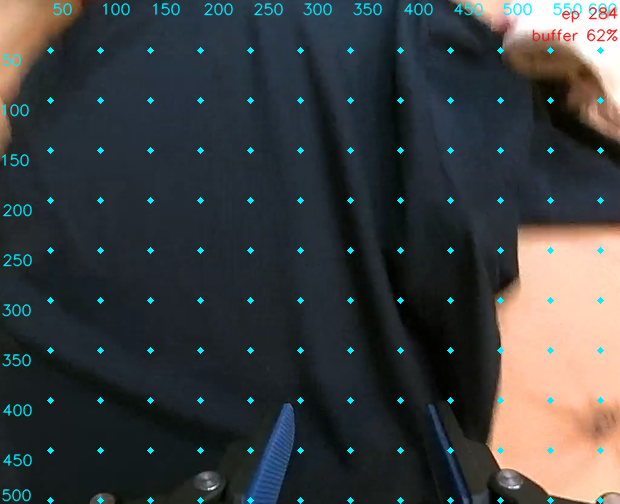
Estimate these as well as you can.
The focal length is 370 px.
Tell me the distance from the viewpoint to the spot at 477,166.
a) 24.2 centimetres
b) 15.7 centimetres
b
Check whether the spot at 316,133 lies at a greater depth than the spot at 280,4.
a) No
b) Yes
a
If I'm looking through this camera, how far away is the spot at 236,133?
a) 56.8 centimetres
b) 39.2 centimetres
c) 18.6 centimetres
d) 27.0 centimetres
c
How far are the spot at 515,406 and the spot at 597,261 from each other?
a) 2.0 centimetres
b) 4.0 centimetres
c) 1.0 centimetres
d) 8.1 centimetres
d
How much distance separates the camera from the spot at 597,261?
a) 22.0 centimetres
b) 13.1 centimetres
b
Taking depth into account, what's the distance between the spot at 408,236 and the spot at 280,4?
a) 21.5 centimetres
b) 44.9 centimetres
a
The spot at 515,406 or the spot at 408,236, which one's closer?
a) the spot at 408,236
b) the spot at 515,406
b
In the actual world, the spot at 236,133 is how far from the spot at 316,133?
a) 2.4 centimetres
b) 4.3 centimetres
b
